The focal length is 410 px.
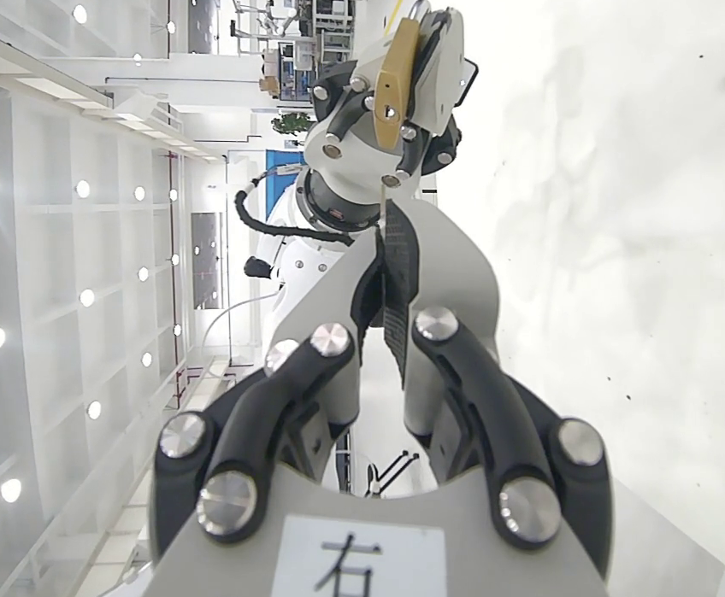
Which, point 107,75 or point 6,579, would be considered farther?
point 107,75

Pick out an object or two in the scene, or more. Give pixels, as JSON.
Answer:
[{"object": "thin key", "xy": [383, 194]}]

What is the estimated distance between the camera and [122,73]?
156.94 inches

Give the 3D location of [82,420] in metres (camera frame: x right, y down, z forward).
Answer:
(-2.852, 1.255, 4.319)

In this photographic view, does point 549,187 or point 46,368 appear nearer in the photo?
point 549,187

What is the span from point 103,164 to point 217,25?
106.85 inches

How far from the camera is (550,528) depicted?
5.8cm

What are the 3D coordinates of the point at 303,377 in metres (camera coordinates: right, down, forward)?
(-0.011, 0.015, 0.081)

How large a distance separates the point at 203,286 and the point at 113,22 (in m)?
3.560

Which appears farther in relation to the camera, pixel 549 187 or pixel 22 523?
pixel 22 523

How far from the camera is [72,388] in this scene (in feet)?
13.662

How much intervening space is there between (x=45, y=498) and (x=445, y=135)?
195.91 inches

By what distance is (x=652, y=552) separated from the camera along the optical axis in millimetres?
281

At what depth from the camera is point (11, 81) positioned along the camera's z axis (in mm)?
3048

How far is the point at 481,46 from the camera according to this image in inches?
16.13

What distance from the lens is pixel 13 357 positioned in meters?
3.370

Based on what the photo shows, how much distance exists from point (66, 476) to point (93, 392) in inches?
31.56

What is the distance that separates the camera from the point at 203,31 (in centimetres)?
538.8
